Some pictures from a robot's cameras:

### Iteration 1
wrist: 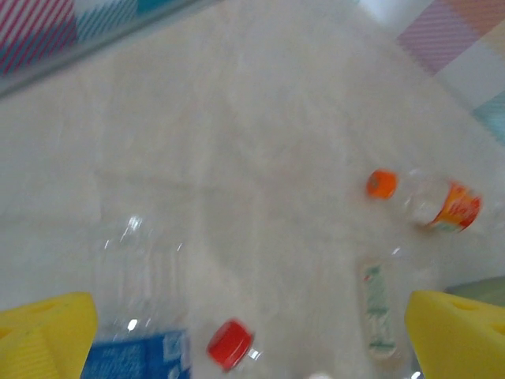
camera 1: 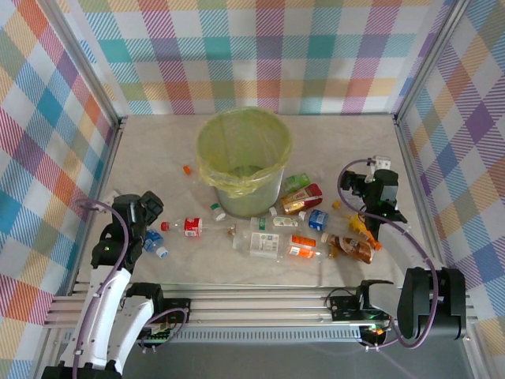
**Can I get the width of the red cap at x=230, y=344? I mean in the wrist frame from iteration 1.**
1.1 inches.


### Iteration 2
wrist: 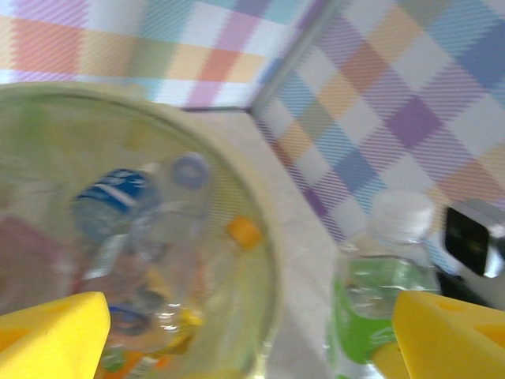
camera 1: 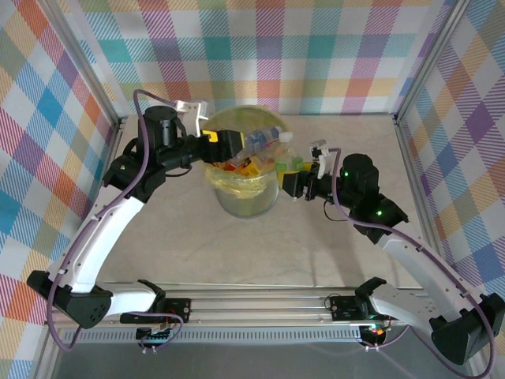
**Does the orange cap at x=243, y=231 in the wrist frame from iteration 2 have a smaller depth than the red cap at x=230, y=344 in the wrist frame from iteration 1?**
No.

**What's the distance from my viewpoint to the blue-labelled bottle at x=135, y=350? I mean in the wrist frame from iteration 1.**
8.1 inches.

